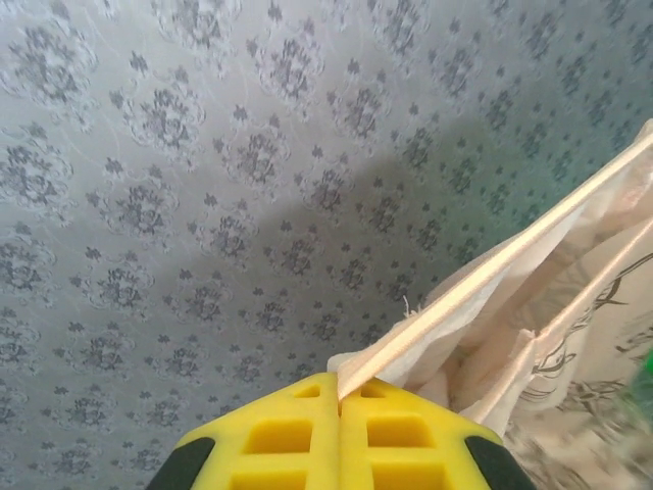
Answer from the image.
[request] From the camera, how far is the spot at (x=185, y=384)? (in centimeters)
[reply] 49.1 cm
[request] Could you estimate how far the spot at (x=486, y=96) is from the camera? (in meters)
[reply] 0.457 m
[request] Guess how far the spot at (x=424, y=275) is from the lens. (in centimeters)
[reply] 57.2 cm
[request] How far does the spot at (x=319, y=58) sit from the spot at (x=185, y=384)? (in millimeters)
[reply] 402 mm
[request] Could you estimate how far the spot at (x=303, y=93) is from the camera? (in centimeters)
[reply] 37.0 cm
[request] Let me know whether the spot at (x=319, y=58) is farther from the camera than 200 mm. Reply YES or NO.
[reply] YES
